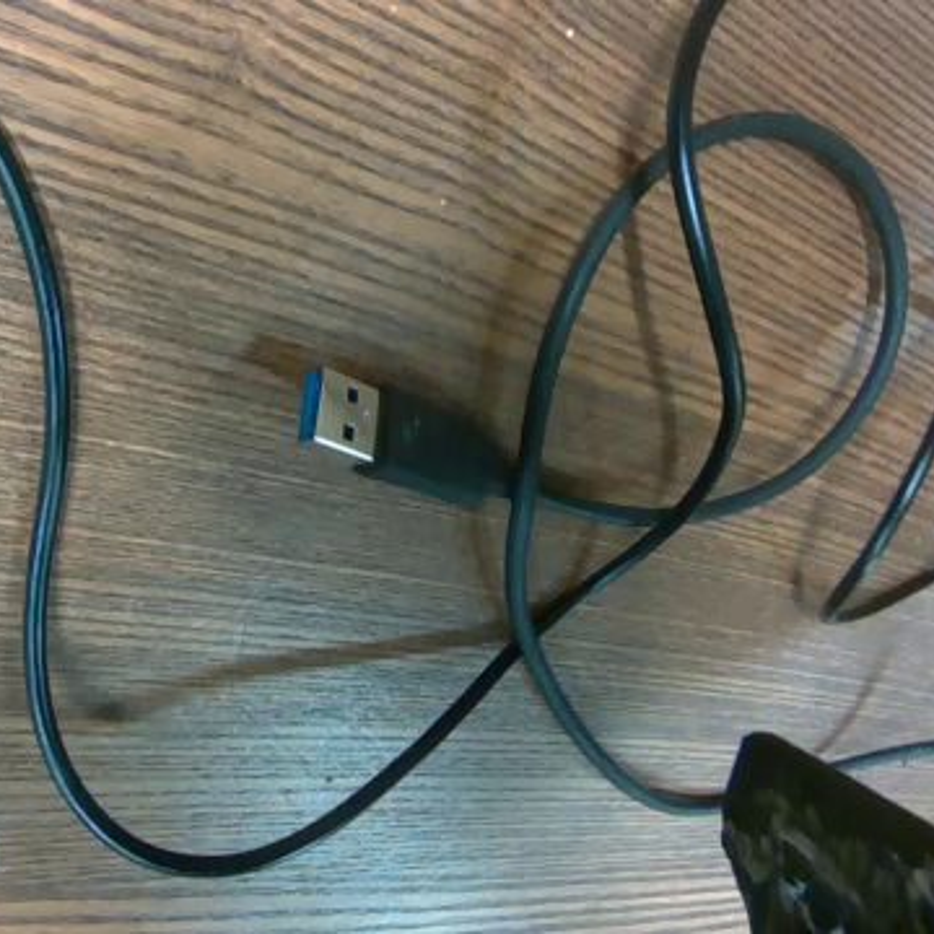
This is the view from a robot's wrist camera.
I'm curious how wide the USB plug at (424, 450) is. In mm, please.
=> I'd say 15 millimeters.
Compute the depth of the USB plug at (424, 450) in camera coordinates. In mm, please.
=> Close to 148 millimeters.
